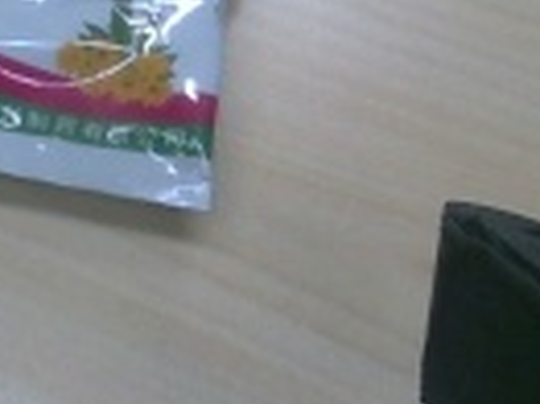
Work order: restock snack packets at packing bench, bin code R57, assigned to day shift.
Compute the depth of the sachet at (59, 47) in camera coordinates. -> 16.7cm
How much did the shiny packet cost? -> Can't tell from the photo.
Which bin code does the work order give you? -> The work order gives bin code R57.
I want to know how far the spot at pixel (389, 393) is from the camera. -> 15.3cm
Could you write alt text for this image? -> A shiny printed packet and a dark object lie at opposite sides of a pale wood-grain surface.
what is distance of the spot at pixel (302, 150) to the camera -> 17.9cm
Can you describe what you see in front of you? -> A light wood-grain surface fills most of the view. At the upper left is part of a shiny silvery packet with a crimson band, a green strip and a yellow-orange picture with green leaves. At the lower right is part of a black or very dark object, and the whole picture is rather blurry.
